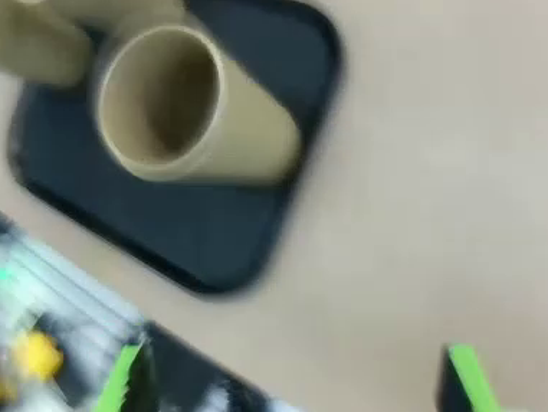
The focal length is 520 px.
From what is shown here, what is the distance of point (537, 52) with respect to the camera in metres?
0.370

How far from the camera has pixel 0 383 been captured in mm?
747

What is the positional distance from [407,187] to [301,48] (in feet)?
0.496

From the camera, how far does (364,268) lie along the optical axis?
41.2 cm

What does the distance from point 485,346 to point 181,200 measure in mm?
292

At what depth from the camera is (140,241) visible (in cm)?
48.9

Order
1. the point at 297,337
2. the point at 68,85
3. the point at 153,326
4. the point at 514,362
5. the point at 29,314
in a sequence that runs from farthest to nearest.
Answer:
the point at 29,314, the point at 153,326, the point at 68,85, the point at 297,337, the point at 514,362

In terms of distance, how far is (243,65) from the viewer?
1.502 ft

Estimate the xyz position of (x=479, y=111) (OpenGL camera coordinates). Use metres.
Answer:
(0.162, 0.075, -0.385)

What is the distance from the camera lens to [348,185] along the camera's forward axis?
421 millimetres

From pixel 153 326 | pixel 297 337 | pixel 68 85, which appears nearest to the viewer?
pixel 297 337

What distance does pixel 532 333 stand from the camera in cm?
35.9

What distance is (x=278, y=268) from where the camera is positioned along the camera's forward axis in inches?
17.27

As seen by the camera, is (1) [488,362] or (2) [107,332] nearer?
(1) [488,362]

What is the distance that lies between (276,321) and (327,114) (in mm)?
180

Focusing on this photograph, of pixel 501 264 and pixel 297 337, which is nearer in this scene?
pixel 501 264

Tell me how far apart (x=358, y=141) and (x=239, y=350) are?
0.207 m

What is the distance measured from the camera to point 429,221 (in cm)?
39.6

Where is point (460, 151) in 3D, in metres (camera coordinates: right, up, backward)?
(0.146, 0.043, -0.390)

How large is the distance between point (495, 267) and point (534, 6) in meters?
0.217

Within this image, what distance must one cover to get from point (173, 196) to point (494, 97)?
29.5cm

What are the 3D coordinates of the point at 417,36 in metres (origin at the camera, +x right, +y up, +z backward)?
(0.119, 0.141, -0.405)

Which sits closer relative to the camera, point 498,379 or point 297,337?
point 498,379
